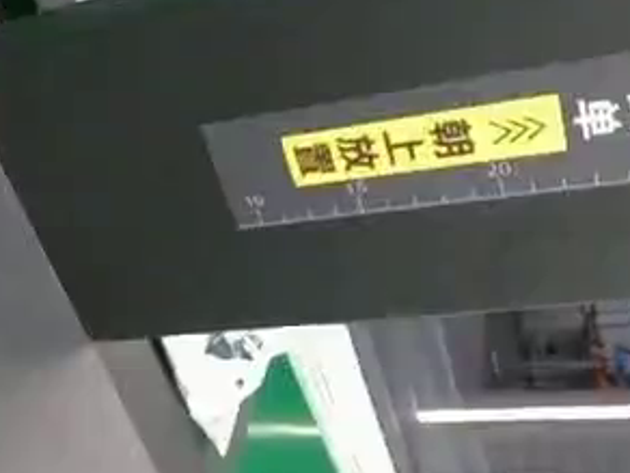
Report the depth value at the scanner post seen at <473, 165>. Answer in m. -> 0.303
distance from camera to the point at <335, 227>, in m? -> 0.325
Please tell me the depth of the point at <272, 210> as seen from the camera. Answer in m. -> 0.325
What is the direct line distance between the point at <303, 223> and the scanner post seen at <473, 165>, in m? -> 0.060
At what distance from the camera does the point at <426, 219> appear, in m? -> 0.318
